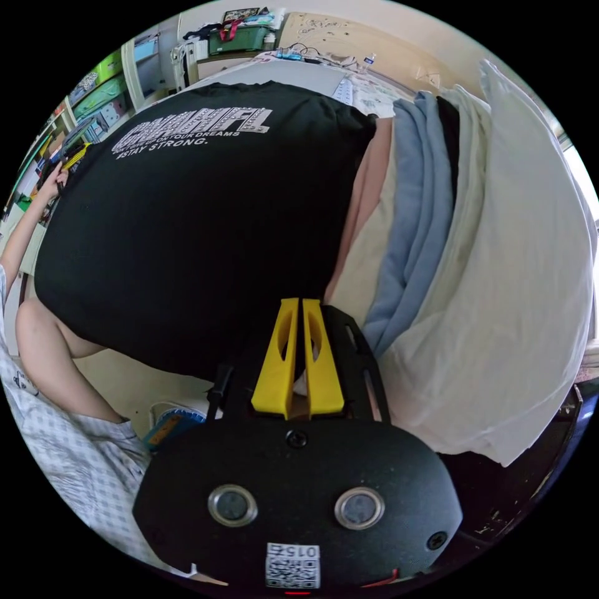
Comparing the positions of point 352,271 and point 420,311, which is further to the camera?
point 352,271

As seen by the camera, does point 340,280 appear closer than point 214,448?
No

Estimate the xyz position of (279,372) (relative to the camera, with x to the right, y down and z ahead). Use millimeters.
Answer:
(-9, 27, 72)

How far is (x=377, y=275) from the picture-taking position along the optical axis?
0.150 meters

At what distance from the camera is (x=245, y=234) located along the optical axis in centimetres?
18.3

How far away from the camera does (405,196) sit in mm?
143

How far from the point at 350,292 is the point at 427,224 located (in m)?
0.091

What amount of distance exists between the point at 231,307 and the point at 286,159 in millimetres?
213

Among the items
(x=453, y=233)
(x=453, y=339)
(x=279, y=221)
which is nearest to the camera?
(x=453, y=339)

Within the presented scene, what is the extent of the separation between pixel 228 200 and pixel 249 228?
0.154 feet

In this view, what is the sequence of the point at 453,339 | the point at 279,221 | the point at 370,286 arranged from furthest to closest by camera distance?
the point at 279,221, the point at 370,286, the point at 453,339

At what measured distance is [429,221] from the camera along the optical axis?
11.5 centimetres

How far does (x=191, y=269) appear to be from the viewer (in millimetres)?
175

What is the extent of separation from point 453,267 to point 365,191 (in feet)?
0.514

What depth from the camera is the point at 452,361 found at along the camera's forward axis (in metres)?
0.067

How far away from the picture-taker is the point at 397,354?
10.3cm

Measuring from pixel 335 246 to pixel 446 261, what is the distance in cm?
12.7

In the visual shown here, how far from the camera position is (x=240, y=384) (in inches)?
2.62

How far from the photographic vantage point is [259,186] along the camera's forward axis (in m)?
0.185

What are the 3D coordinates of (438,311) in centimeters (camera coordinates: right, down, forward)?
(8.1, 0.2, 8.7)

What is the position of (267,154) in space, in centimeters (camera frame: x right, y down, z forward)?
(-4.8, -21.1, 18.9)

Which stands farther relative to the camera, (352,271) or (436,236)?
(352,271)

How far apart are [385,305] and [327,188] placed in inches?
6.91
